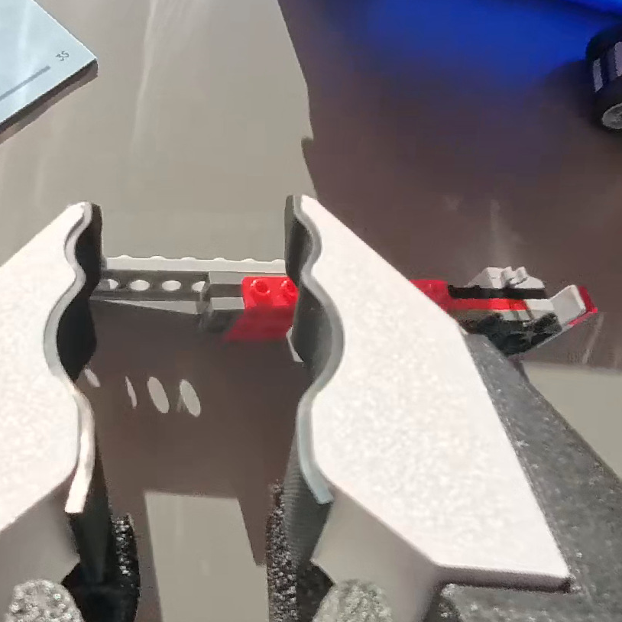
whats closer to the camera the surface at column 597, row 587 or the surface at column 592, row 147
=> surface at column 597, row 587
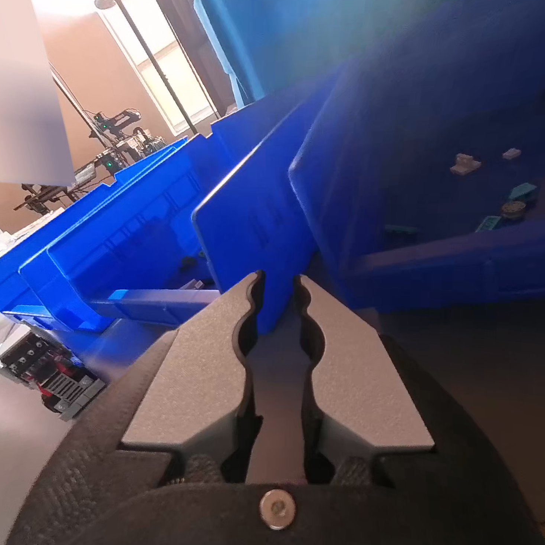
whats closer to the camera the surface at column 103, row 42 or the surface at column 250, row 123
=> surface at column 250, row 123
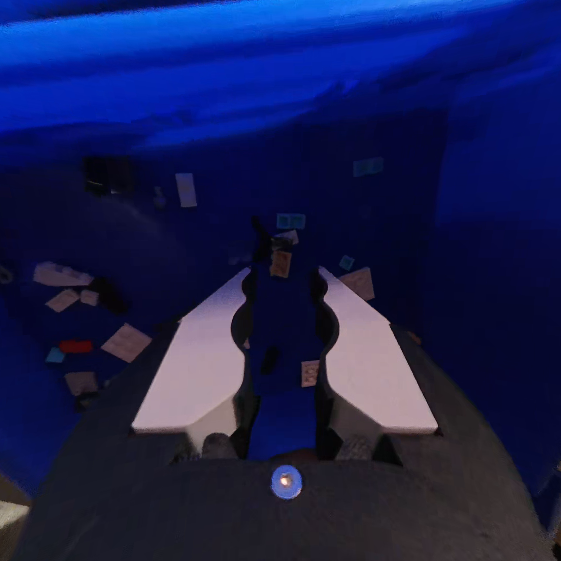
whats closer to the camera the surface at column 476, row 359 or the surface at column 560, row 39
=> surface at column 560, row 39
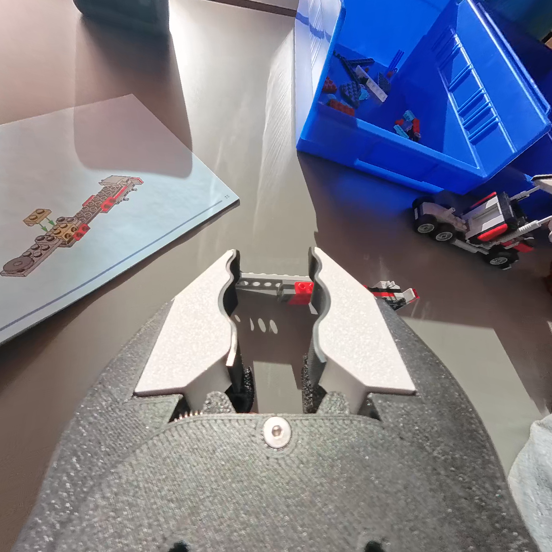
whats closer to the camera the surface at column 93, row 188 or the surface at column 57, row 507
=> surface at column 57, row 507
